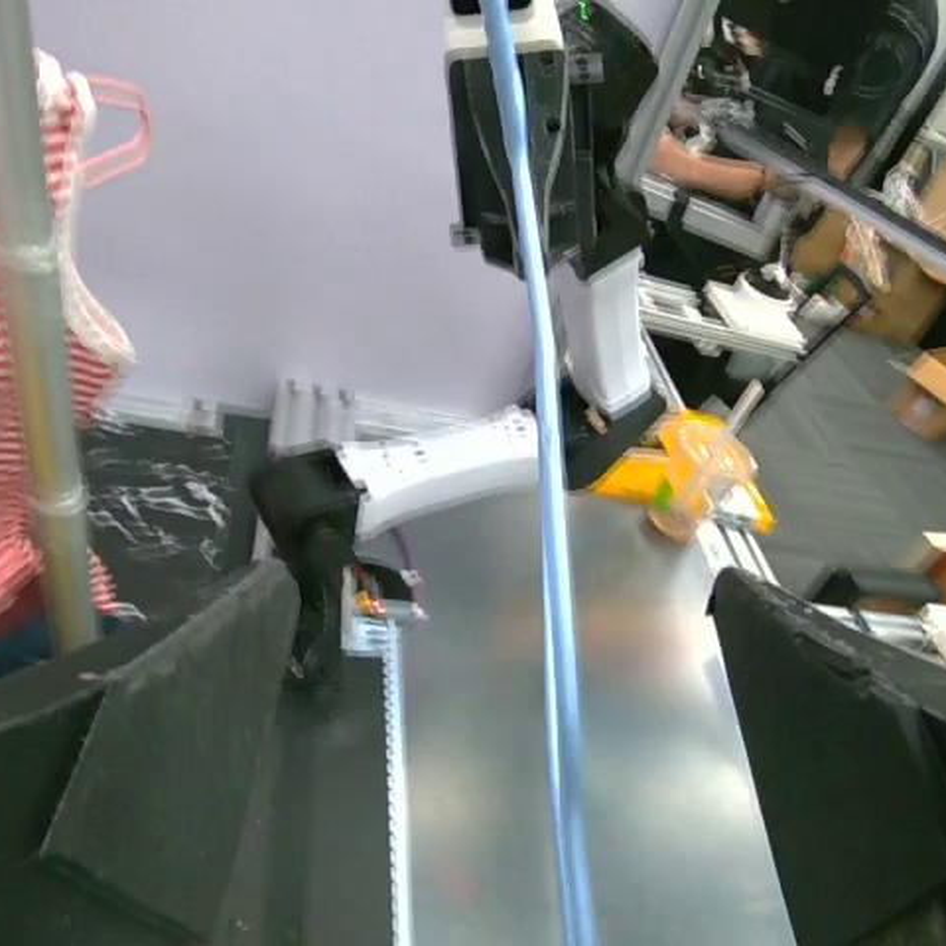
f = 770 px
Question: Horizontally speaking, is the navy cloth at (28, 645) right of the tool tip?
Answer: No

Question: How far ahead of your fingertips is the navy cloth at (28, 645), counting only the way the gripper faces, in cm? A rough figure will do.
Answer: 13

